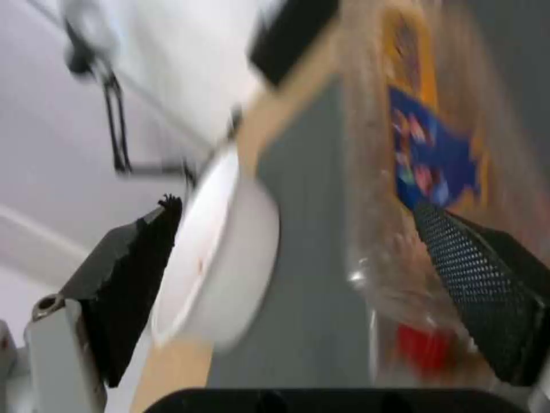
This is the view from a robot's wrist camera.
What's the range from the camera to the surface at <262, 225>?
0.397m
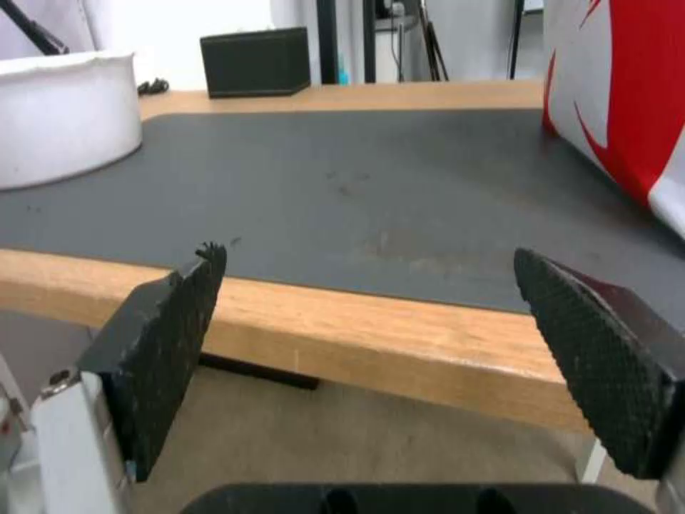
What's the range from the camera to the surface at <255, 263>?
0.244m
